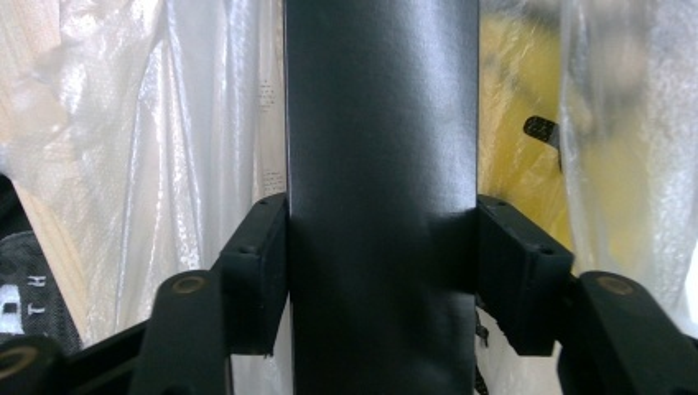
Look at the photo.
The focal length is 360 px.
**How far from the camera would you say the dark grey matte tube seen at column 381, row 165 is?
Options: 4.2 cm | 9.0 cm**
9.0 cm

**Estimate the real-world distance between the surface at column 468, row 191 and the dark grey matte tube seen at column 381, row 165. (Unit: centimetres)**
2.3 cm.

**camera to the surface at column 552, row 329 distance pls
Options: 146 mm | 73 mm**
73 mm

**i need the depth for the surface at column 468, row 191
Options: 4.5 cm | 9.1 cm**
9.1 cm

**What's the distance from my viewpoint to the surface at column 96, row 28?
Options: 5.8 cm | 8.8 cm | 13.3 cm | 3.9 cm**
13.3 cm

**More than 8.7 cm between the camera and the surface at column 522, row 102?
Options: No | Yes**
Yes

